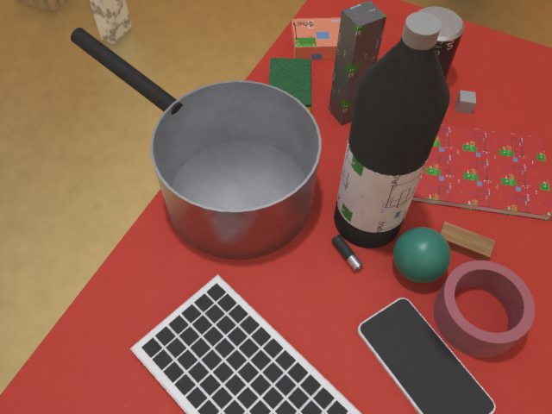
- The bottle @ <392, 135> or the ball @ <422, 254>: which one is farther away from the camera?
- The ball is the farther one.
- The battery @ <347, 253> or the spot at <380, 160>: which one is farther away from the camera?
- The battery @ <347, 253> is the farther one.
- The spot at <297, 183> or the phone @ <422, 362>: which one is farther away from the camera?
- The spot at <297, 183> is the farther one.
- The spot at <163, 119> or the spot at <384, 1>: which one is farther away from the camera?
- The spot at <384, 1> is the farther one.
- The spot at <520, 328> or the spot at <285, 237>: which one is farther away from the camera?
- The spot at <285, 237> is the farther one.
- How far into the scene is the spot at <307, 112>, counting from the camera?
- About 66.8 cm.
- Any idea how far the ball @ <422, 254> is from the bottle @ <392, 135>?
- I'd say 17.0 cm.
